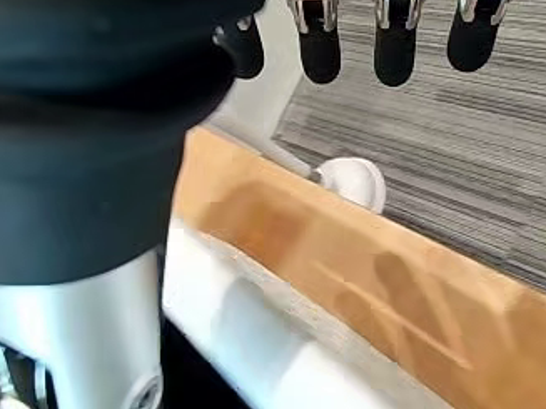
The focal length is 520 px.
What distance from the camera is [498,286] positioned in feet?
0.393

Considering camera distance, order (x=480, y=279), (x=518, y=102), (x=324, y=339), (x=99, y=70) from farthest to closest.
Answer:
(x=518, y=102) > (x=480, y=279) > (x=324, y=339) > (x=99, y=70)

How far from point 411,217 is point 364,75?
0.240 meters

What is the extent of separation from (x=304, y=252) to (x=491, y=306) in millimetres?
62

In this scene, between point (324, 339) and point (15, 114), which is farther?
point (324, 339)

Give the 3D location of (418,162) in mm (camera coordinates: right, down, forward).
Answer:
(187, -54, 657)

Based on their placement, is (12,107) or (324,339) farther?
(324,339)

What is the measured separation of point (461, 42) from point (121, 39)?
0.121 m

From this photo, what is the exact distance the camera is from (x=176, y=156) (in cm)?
6.0

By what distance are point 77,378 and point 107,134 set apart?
34 millimetres

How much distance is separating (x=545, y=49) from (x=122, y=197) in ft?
2.215

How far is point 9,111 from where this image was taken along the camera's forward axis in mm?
48

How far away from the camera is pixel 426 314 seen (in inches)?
5.12

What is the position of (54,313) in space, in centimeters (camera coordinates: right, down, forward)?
(-2.4, 1.2, 6.4)

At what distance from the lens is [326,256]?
15.8 centimetres

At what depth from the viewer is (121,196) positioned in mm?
56

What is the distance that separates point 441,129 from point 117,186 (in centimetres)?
65.0

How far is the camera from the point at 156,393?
0.251ft

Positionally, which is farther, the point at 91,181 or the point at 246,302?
the point at 246,302

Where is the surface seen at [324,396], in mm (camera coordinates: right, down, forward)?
(7, 27, 74)

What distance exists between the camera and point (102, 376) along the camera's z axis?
69 mm

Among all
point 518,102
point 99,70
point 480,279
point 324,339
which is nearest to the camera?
point 99,70

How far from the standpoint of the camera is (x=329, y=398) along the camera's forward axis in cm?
7.4
